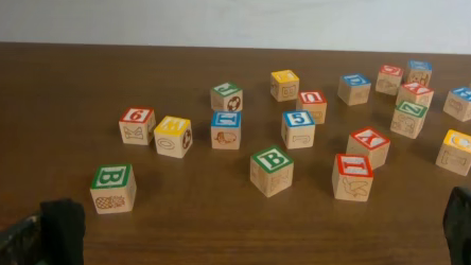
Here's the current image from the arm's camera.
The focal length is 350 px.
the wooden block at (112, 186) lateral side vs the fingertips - Left.
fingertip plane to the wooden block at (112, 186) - 155 mm.
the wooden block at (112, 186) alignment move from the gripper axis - 119 mm left and 126 mm down.
